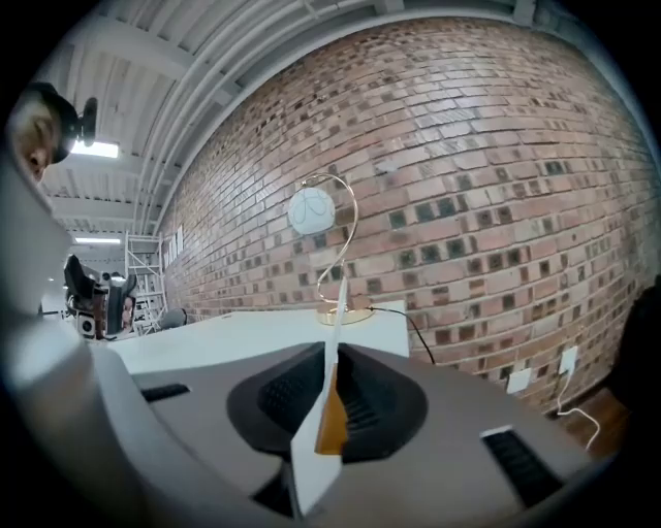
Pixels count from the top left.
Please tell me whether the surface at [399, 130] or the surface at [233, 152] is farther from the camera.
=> the surface at [233, 152]
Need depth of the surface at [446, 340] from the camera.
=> 0.37 meters
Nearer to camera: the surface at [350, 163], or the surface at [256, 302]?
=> the surface at [350, 163]
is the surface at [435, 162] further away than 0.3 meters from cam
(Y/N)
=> Y
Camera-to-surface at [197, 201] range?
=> 1.04 meters
